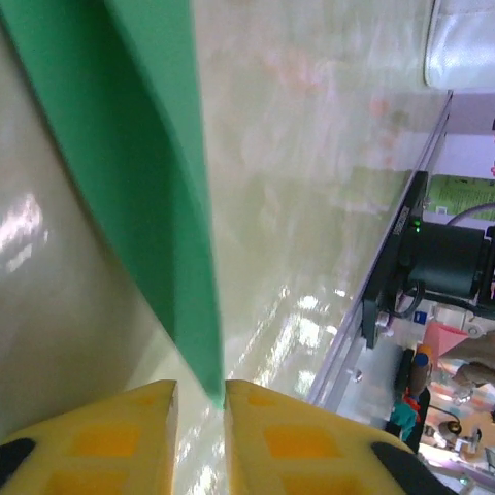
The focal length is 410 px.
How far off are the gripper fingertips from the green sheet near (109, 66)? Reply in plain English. About 6.8 cm.
